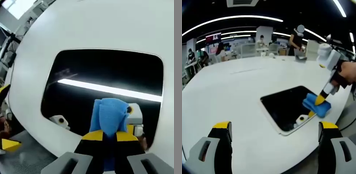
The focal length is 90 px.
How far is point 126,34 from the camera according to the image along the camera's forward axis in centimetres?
15.5

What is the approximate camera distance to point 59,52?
8.31 inches

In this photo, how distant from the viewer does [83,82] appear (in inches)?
6.33

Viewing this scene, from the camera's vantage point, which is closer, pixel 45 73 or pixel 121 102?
pixel 121 102

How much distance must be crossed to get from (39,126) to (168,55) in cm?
31.9

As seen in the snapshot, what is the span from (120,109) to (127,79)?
53 millimetres

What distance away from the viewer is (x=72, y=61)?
0.185m

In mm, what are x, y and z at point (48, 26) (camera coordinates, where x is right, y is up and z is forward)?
(-184, 261, 321)

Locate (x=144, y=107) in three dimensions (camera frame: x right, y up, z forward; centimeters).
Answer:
(8.0, -2.9, 10.9)

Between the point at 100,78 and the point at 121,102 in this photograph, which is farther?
the point at 100,78

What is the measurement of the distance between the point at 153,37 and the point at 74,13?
0.963 ft

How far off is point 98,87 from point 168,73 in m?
0.122

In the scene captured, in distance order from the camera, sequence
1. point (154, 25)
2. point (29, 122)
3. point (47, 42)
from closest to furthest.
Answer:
point (154, 25), point (29, 122), point (47, 42)

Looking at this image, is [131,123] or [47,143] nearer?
[131,123]

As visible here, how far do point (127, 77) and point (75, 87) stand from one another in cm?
9.0

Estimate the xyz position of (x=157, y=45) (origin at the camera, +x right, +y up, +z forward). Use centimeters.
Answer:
(12.7, 8.2, 12.4)

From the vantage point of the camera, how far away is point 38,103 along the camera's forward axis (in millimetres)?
211

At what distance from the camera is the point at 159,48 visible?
0.396 ft

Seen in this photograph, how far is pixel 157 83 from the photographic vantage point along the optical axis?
0.107 m

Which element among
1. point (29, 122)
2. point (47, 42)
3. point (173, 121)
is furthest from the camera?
point (47, 42)

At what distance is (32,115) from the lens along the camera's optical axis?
21.3cm

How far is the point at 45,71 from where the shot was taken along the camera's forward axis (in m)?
0.225

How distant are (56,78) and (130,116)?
0.158 meters
